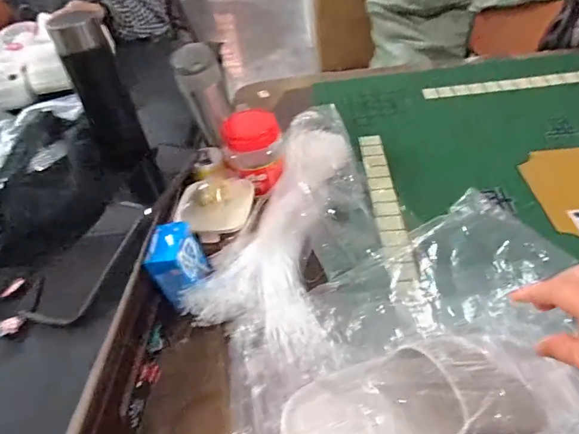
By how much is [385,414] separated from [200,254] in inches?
11.66

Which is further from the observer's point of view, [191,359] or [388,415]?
[191,359]

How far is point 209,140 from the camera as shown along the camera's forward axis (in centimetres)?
70.5

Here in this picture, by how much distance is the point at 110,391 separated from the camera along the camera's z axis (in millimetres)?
423

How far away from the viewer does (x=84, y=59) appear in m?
0.529

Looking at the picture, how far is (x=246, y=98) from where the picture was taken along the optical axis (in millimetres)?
984

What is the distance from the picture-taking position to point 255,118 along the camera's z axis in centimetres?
66.2

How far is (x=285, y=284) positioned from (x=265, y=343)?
0.071 meters

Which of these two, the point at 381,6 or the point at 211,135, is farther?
the point at 381,6

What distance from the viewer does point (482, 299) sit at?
1.626ft

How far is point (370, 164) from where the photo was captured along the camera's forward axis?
0.749 meters

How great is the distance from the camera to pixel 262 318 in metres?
0.501

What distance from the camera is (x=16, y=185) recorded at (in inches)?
20.11

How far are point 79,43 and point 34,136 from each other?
0.503 feet

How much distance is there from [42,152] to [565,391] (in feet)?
2.195

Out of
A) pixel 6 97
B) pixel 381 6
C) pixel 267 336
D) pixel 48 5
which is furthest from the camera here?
pixel 381 6

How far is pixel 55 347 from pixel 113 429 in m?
0.101

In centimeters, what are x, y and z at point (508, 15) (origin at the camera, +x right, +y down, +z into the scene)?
(62.9, -57.9, 122.6)

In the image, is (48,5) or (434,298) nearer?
(434,298)

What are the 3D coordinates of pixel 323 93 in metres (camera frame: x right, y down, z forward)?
(0.071, -0.259, 0.896)

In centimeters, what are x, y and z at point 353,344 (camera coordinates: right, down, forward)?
(7.4, 14.8, 49.4)

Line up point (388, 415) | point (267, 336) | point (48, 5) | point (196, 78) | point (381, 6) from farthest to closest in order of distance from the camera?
point (381, 6) > point (48, 5) > point (196, 78) > point (267, 336) > point (388, 415)

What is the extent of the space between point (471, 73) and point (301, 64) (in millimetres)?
1976
